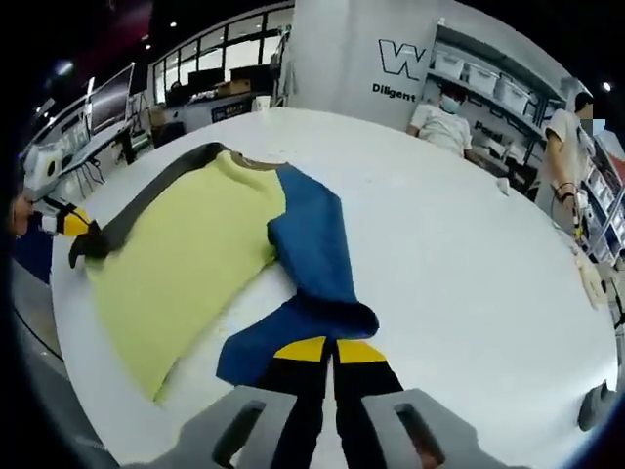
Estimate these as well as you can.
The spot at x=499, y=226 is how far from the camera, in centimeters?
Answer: Around 35.3 cm.
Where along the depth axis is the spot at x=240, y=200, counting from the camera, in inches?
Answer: It's roughly 11.5 in from the lens.
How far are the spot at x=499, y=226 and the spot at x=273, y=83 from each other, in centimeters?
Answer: 267.8 cm or so.
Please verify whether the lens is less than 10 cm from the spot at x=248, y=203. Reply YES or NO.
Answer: NO
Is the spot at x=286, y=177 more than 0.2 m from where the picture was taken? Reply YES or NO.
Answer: YES
